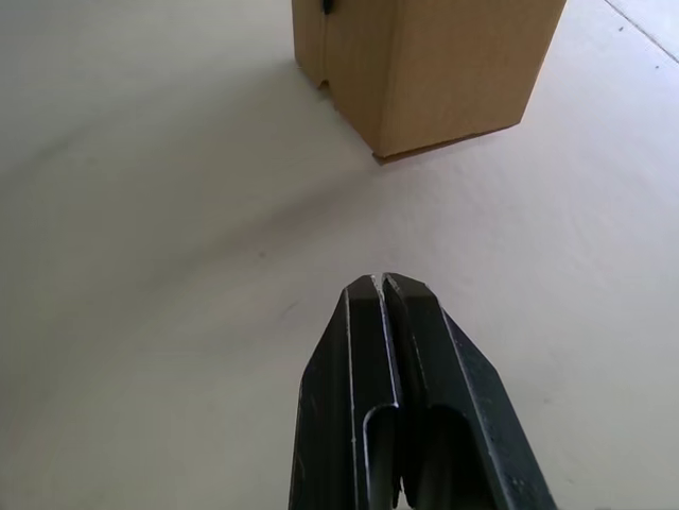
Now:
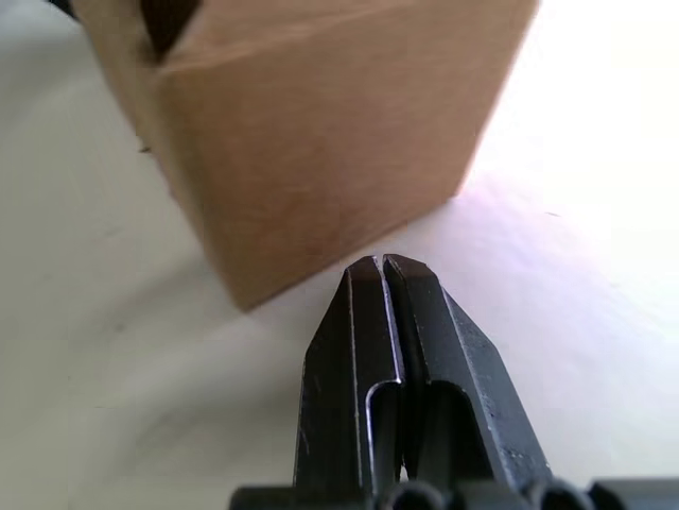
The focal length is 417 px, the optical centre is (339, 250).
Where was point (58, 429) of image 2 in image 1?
[243, 296]
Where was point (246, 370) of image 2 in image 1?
[339, 273]
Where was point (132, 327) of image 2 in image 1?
[274, 247]
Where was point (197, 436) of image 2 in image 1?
[316, 304]
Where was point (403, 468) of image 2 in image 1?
on the gripper
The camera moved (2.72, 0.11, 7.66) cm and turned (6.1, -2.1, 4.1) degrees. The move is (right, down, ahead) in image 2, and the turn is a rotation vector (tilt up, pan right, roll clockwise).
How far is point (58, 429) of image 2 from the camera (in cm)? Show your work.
In image 1: (243, 296)
Lens distortion: small
Corrected for the turn = (243, 296) rotated by (-6.1, 2.1, -4.1) degrees = (263, 347)
Disparity in x = 263 - 58 = 205 px
Pixels from centre = 263 - 339 = -76 px
Depth = (focal length * move right - pixels from centre * move ahead) / disparity = (417 * 2.72 - (-76) * 7.66) / 205 = (1134.24 - (-582.16)) / 205 = 1716.4 / 205 = 8.4 cm
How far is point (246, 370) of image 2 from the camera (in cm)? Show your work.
In image 1: (339, 273)
Lens distortion: small
Corrected for the turn = (339, 273) rotated by (-6.1, 2.1, -4.1) degrees = (358, 317)
Disparity in x = 358 - 246 = 112 px
Pixels from centre = 358 - 339 = 19 px
Depth = (focal length * move right - pixels from centre * move ahead) / disparity = (417 * 2.72 - 19 * 7.66) / 112 = (1134.24 - 145.54) / 112 = 988.7 / 112 = 8.8 cm
